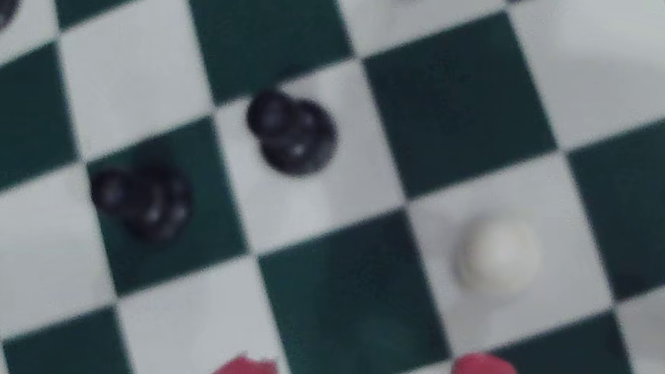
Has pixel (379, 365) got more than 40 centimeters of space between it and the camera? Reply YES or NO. NO.
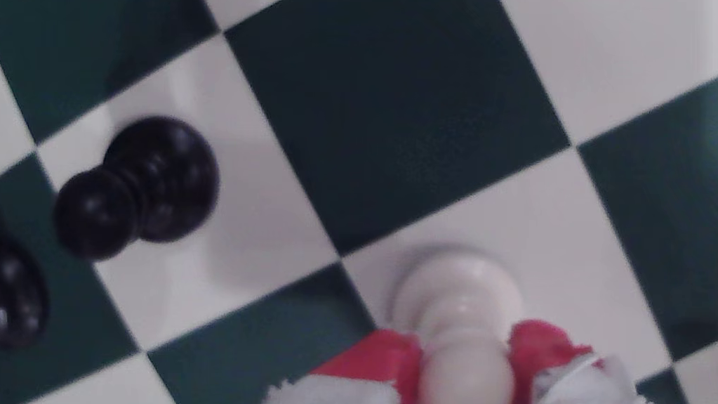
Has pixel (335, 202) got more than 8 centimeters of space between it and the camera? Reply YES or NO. YES.
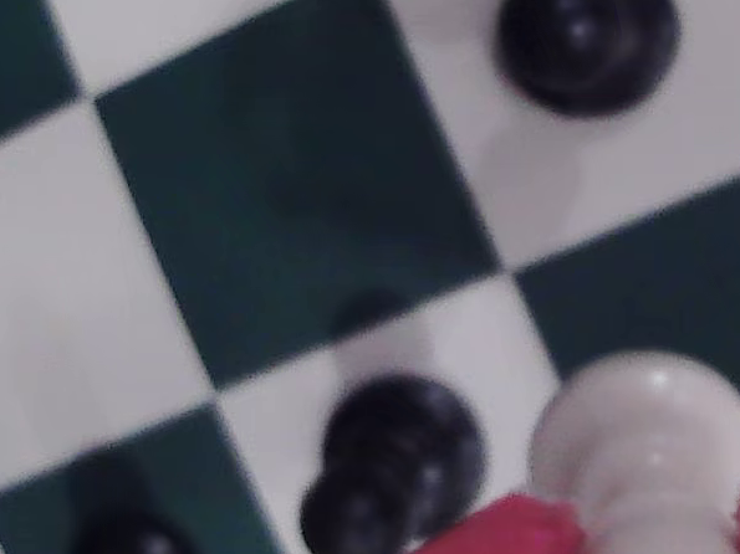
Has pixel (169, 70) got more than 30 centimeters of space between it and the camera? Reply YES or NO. NO.
